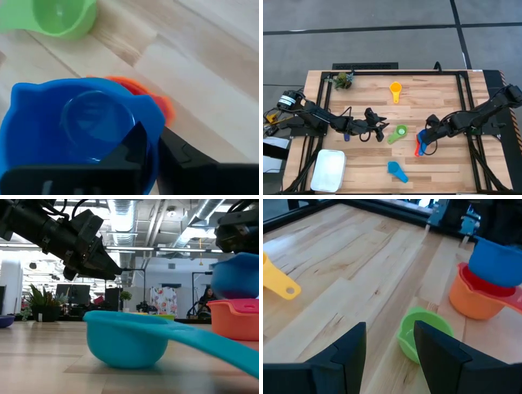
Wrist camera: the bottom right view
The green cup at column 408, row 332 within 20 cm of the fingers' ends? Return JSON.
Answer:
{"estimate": true}
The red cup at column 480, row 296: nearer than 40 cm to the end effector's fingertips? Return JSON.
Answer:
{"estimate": true}
